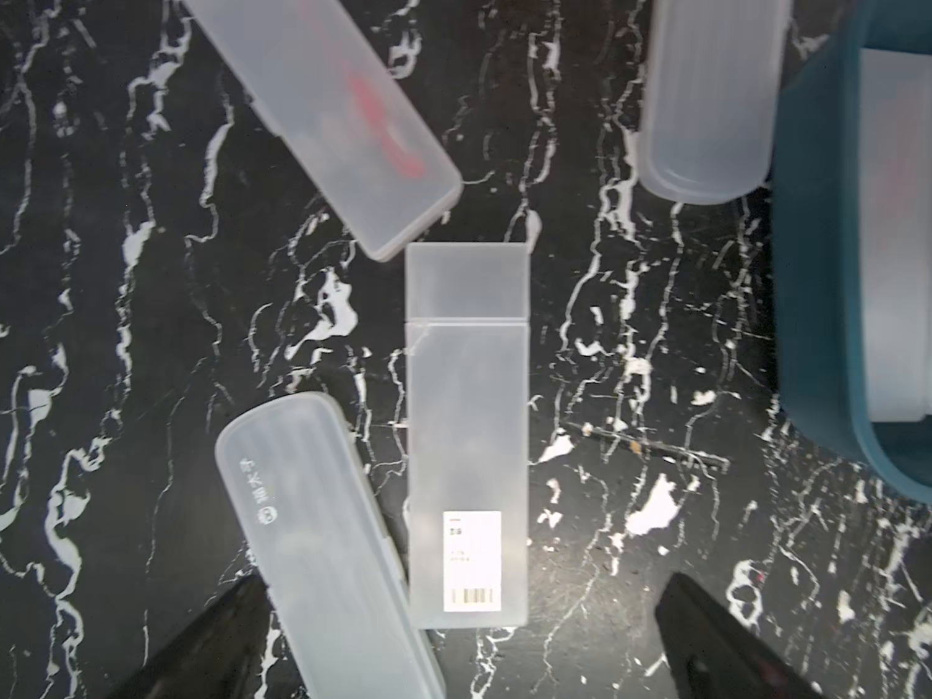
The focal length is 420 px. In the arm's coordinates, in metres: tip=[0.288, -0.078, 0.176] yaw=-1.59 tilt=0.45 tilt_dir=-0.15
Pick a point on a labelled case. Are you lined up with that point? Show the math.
Labelled case: at (466, 436)
Going straight down, the gripper lands at: (452, 450)
Offset right in the picture ≈ 0.008 m
Offset up in the picture ≈ 0.008 m
Picture right, in the arm's axes = (cos(yaw), sin(yaw)) = (cos(-1.59), sin(-1.59)) = (-0.019, -1.000)
Picture up, in the arm's axes = (-sin(yaw), cos(yaw)) = (1.000, -0.019)
Move = offset right × picture right + offset up × picture up = 0.008 × (-0.019, -1.000) + 0.008 × (1.000, -0.019) = (0.008, -0.008) m
New position = tip + move = (0.288, -0.078) + (0.008, -0.008) = (0.296, -0.086) m
Length of the move = √(0.008² + (-0.008)²) = 0.011 m
Lined up (within 0.02 m)? 0.011 < 0.02, so yes
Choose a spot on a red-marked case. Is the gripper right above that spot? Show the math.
Red-marked case: at (331, 115)
Going straight down, the gripper lands at: (452, 450)
Offset right in the picture ≈ -0.064 m
Offset up in the picture ≈ 0.176 m
Picture right, in the arm's axes = (cos(yaw), sin(yaw)) = (cos(-1.59), sin(-1.59)) = (-0.019, -1.000)
Picture up, in the arm's axes = (-sin(yaw), cos(yaw)) = (1.000, -0.019)
Move = offset right × picture right + offset up × picture up = -0.064 × (-0.019, -1.000) + 0.176 × (1.000, -0.019) = (0.177, 0.061) m
New position = tip + move = (0.288, -0.078) + (0.177, 0.061) = (0.465, -0.017) m
Length of the move = √(0.177² + 0.061²) = 0.187 m
Lined up (within 0.02 m)? 0.187 ≥ 0.02, so no
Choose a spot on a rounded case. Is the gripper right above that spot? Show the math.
Rounded case: at (323, 559)
Going straight down, the gripper lands at: (452, 450)
Offset right in the picture ≈ -0.077 m
Offset up in the picture ≈ -0.061 m
Picture right, in the arm's axes = (cos(yaw), sin(yaw)) = (cos(-1.59), sin(-1.59)) = (-0.019, -1.000)
Picture up, in the arm's axes = (-sin(yaw), cos(yaw)) = (1.000, -0.019)
Move = offset right × picture right + offset up × picture up = -0.077 × (-0.019, -1.000) + (-0.061) × (1.000, -0.019) = (-0.060, 0.078) m
New position = tip + move = (0.288, -0.078) + (-0.060, 0.078) = (0.228, 0.000) m
Length of the move = √((-0.060)² + 0.078²) = 0.098 m
Lined up (within 0.02 m)? 0.098 ≥ 0.02, so no
